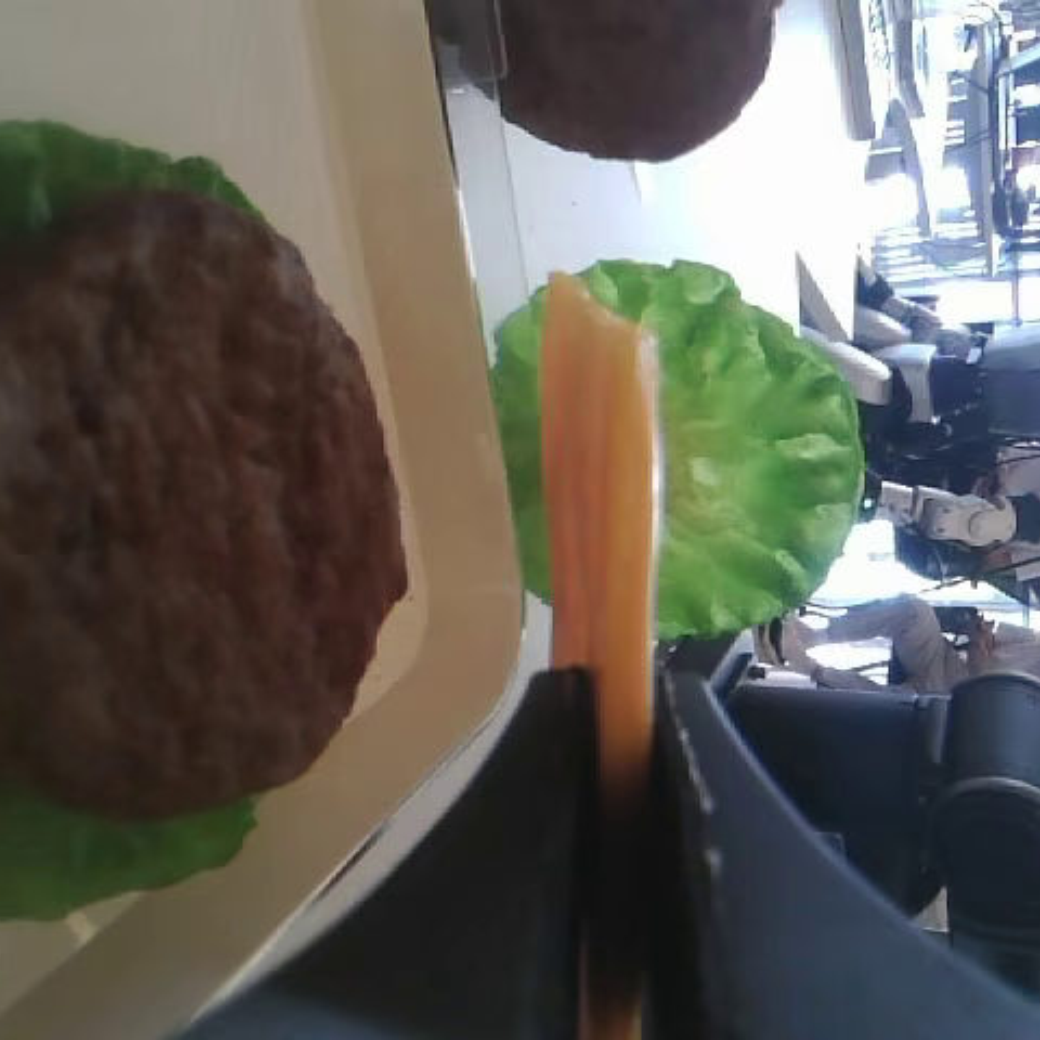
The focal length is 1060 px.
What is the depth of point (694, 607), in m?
0.33
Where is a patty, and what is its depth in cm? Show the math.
Location: (161, 557)
Edges: (160, 193), (160, 815)
Span in the image = 815 - 193 = 622 px
Physical span: about 8.5 cm
Depth = focal length * physical span / span in the image = 1060 * 8.5 / 622 = 14.5 cm
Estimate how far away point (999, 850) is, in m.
0.43
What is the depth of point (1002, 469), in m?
1.42
